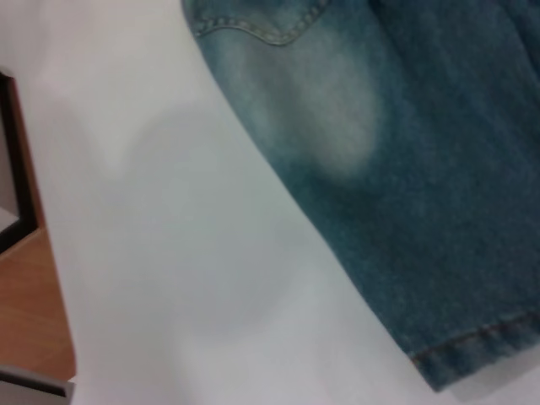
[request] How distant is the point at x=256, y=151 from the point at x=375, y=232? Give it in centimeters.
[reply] 9.9 cm
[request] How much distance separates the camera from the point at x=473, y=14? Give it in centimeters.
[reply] 28.1 cm
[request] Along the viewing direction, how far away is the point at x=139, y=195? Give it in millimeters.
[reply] 335 mm
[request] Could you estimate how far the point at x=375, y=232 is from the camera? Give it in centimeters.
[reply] 25.5 cm
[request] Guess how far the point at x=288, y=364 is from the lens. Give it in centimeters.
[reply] 24.4 cm
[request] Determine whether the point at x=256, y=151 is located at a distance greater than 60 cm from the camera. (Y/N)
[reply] N
